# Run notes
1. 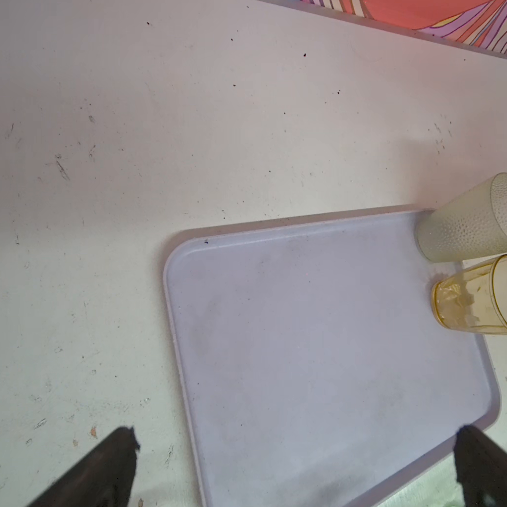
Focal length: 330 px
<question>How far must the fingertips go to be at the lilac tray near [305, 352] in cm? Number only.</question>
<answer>24.0</answer>
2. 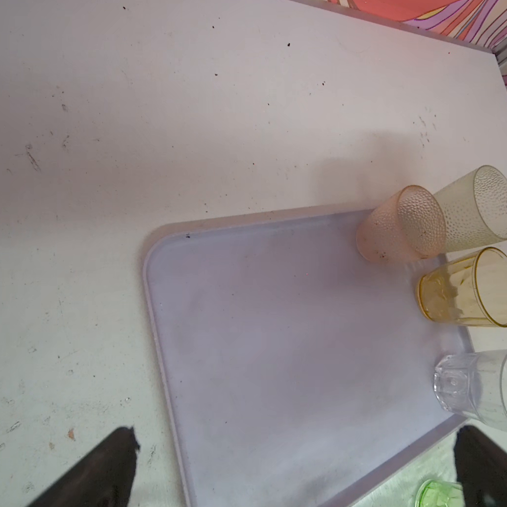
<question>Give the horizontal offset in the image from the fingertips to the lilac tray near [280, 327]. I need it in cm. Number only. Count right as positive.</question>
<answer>-1.0</answer>
